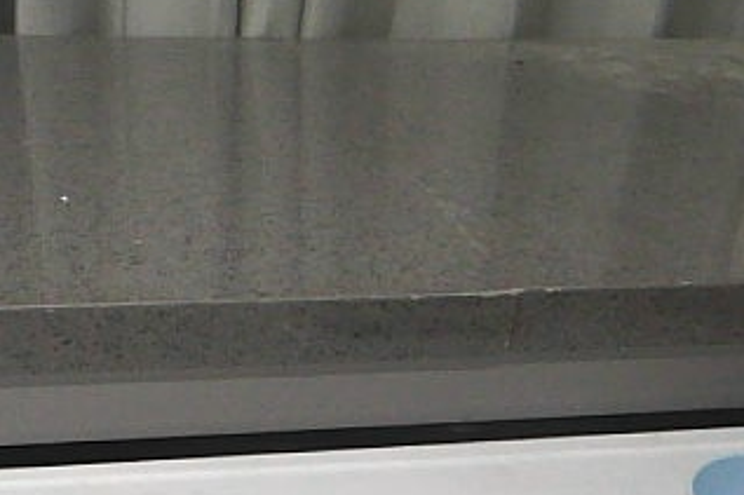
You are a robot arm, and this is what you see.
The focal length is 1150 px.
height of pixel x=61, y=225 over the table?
Its height is 94 mm.

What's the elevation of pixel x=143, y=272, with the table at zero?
Its height is 96 mm.

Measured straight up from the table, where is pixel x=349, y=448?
Its height is 0 mm.

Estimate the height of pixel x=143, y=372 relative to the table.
It's 55 mm up.

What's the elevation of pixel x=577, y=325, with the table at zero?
Its height is 73 mm.

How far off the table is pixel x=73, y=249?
It's 95 mm up.

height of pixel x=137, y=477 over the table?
Its height is 0 mm.

